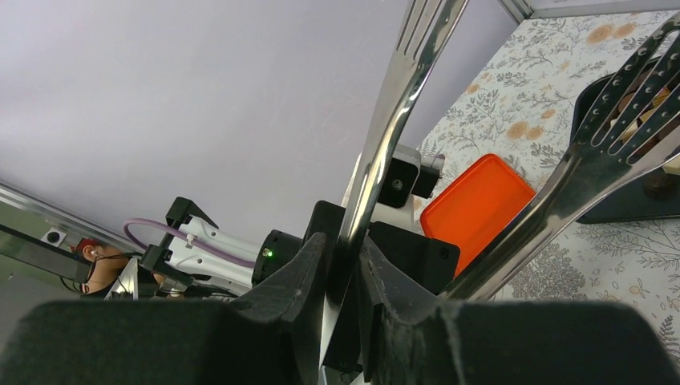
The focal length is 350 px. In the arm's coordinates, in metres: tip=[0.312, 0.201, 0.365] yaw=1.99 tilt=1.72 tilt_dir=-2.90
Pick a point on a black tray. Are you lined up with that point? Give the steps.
Black tray: at (626, 206)
Where the gripper would land, going straight down: below the image
Gap right in the image ≈ 0.106 m
Gap up in the image ≈ 0.212 m
Image right, in the arm's axes = (cos(yaw), sin(yaw)) = (cos(1.99), sin(1.99)) = (-0.407, 0.913)
Image up, in the arm's axes = (-sin(yaw), cos(yaw)) = (-0.913, -0.407)
Move = gap right * image right + gap up * image up = 0.106 * (-0.407, 0.913) + 0.212 * (-0.913, -0.407) = (-0.237, 0.010) m
New position = tip + move = (0.312, 0.201) + (-0.237, 0.010) = (0.075, 0.211) m
Distance to move = sqrt((-0.237)^2 + 0.010^2) = 0.237 m
Lined up (within 0.02 m)? 0.237 >= 0.02, so no
